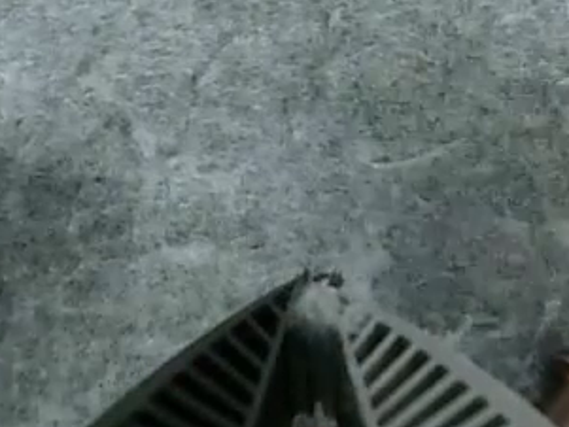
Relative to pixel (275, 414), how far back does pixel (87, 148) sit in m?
Pixel (87, 148) sits deeper in the scene than pixel (275, 414), by 0.081 m.
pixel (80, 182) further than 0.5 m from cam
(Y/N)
N
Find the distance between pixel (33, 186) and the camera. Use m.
The camera depth at pixel (33, 186) is 0.189 m.
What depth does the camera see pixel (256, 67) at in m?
By my estimate, pixel (256, 67) is 0.204 m from the camera.
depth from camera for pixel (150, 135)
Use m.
Pixel (150, 135) is at a depth of 0.195 m.
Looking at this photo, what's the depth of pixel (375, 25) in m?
Pixel (375, 25) appears at a camera distance of 0.212 m.
